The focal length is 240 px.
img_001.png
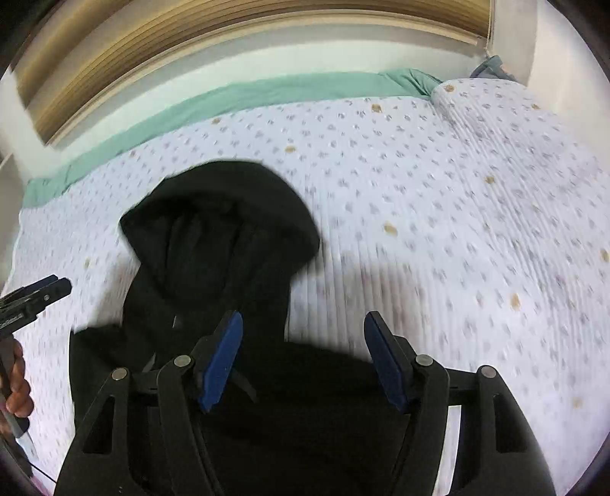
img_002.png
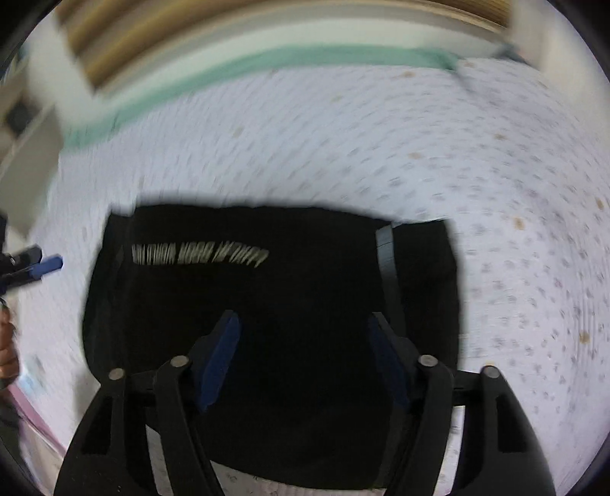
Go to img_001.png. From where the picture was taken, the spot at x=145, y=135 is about 48.7 cm away.
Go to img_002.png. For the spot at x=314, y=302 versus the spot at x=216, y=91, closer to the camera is the spot at x=314, y=302.
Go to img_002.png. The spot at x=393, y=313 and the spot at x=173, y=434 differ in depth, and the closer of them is the spot at x=173, y=434.
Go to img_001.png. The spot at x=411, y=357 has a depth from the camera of 7.3 cm.
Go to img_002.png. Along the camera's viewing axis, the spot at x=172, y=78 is 52.6 cm out.
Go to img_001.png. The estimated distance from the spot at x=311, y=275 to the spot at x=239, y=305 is 9.2 cm.
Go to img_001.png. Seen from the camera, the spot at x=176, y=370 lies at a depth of 6.3 cm.
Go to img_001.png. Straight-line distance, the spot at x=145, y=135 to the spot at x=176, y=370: 69.8 cm.
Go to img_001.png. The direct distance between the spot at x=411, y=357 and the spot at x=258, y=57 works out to 58.6 cm.
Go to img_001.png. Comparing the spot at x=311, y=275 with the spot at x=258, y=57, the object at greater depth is the spot at x=258, y=57.
